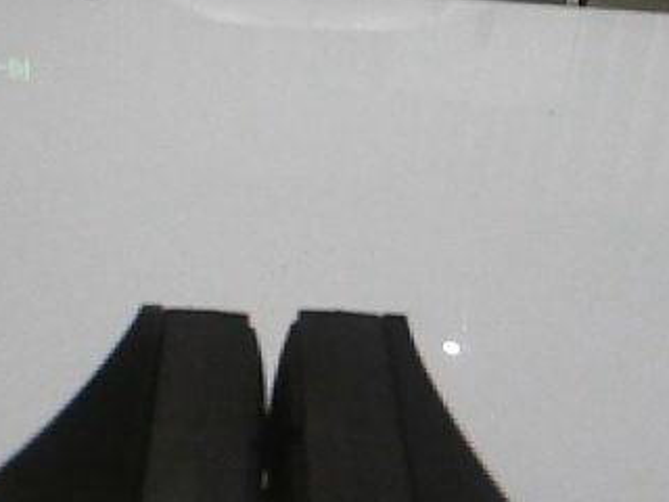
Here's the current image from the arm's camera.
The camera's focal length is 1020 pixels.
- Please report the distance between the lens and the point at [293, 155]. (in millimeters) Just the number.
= 581
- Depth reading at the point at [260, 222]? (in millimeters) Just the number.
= 510
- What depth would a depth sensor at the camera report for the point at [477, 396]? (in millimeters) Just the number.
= 405
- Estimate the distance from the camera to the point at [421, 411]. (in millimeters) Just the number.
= 98
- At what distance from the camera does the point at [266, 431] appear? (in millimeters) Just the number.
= 98
